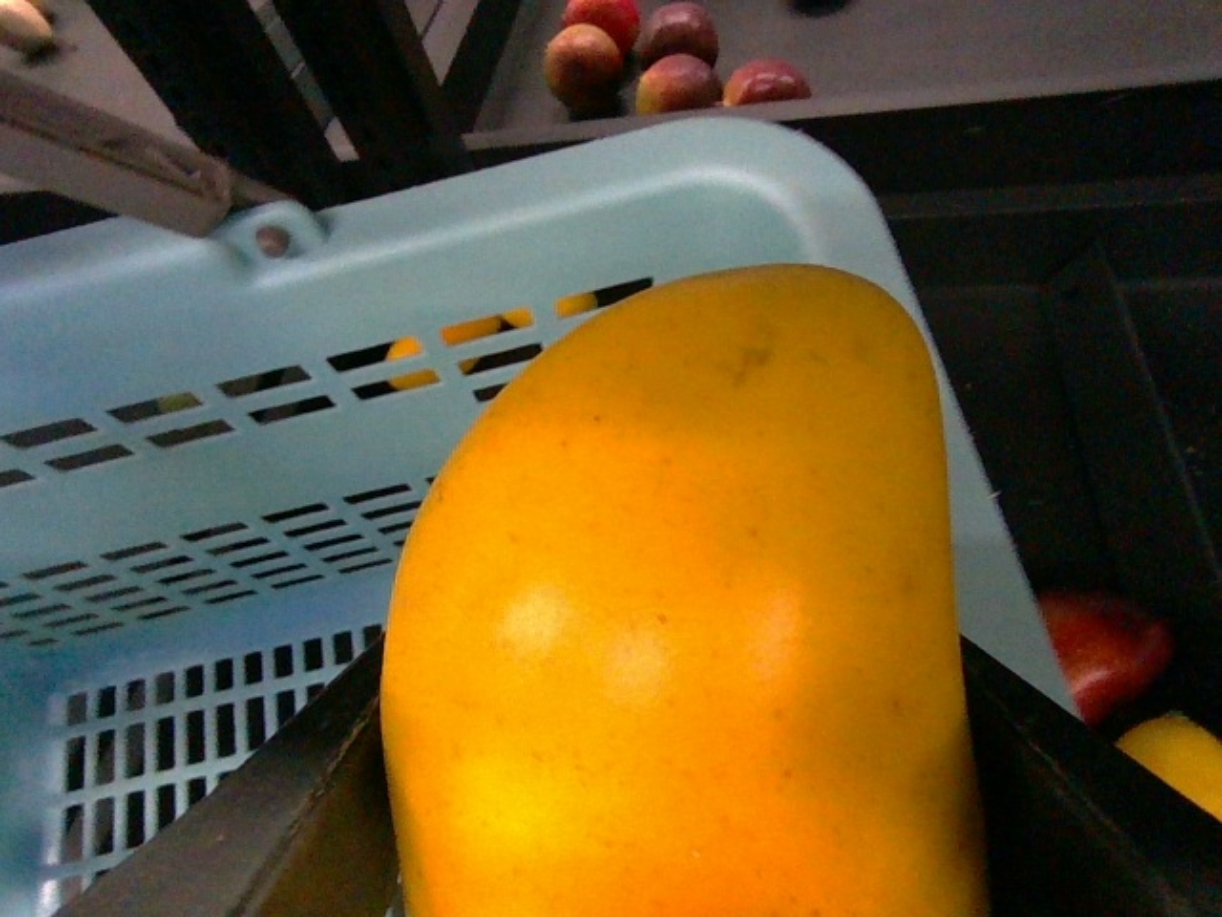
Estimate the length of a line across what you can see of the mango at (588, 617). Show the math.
Physical span ≈ 5.5 cm
Opposite edges: (389, 636), (953, 584)
Span in the image = √((953 − 389)² + (636 − 584)²) = 566 px
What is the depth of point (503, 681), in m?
0.065
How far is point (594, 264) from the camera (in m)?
0.174
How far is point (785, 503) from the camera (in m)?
0.066
